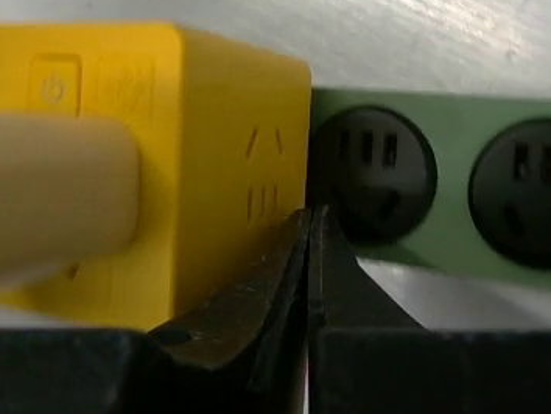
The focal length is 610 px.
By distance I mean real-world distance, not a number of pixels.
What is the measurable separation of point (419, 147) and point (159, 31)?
0.071m

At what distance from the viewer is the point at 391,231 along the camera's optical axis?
0.512 ft

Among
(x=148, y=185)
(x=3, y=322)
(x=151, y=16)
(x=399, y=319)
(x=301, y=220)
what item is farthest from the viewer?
(x=3, y=322)

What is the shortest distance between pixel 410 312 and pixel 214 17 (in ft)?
0.382

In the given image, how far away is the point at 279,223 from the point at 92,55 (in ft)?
0.191

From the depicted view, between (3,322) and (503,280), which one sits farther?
(3,322)

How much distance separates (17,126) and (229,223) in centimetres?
4.8

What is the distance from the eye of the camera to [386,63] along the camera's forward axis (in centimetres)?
18.2

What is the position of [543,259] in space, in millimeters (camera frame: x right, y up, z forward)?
(63, -12, 140)

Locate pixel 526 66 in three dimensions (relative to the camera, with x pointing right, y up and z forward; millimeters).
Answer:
(71, 40, 164)

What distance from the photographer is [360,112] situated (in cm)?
15.6

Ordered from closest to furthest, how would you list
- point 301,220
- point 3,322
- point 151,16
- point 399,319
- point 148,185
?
1. point 399,319
2. point 148,185
3. point 301,220
4. point 151,16
5. point 3,322

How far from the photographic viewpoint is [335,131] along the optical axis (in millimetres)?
160

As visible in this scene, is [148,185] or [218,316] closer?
[218,316]

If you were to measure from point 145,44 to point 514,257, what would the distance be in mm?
96

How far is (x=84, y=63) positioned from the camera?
118 mm

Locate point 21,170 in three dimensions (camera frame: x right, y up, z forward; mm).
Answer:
(-36, 5, 91)

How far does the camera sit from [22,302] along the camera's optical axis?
5.14 inches

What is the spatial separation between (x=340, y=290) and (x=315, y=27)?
0.118 m

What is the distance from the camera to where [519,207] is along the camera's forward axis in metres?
0.141

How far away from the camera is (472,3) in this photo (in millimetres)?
169

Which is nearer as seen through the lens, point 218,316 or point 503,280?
point 218,316

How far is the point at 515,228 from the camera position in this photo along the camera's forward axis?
5.61 inches
